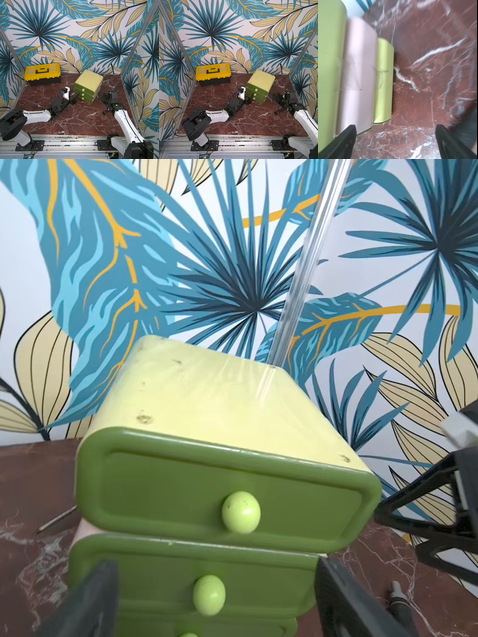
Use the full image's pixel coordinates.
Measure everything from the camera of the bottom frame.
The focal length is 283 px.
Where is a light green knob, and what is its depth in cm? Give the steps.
Position in the image: (208, 596)
Edge pixels: (192, 595), (225, 595)
Size in pixels = 225 - 192 = 33 px
Real size ≈ 2.3 cm
Depth = focal length · real size / size in pixels = 283 · 2.3 / 33 = 19.7 cm
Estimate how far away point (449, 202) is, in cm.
48.4
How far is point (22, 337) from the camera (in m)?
0.41
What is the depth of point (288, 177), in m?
0.58
